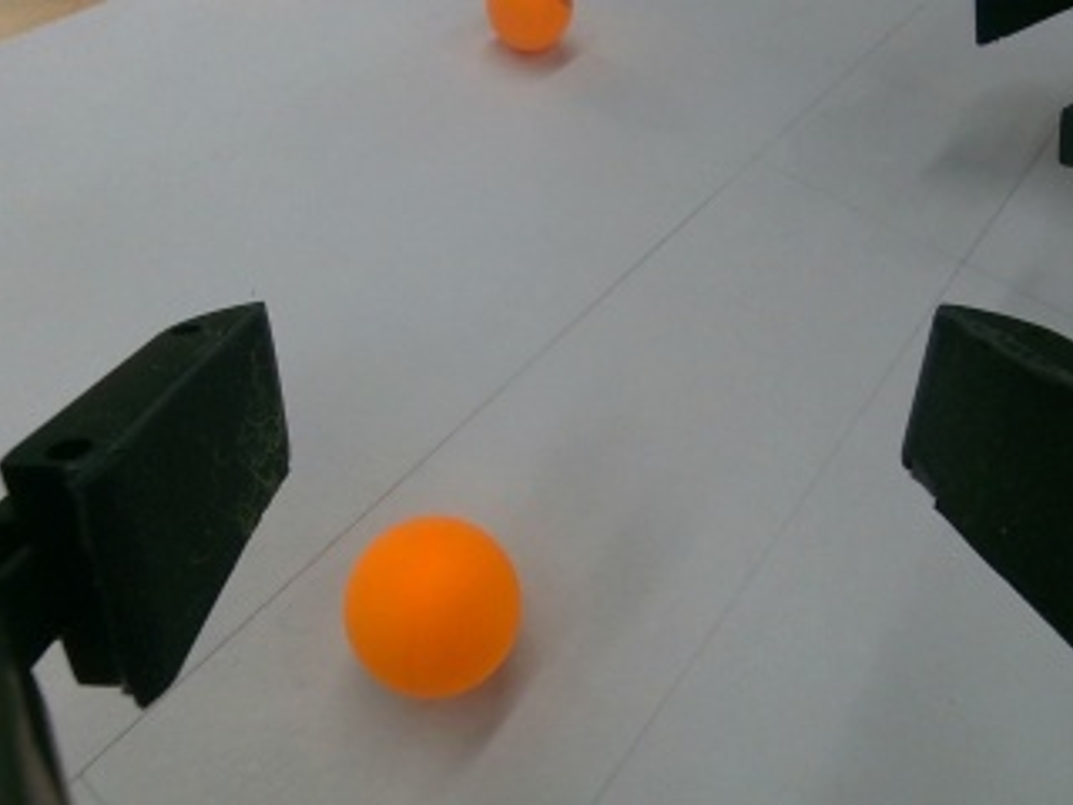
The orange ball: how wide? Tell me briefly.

3.9 centimeters, roughly.

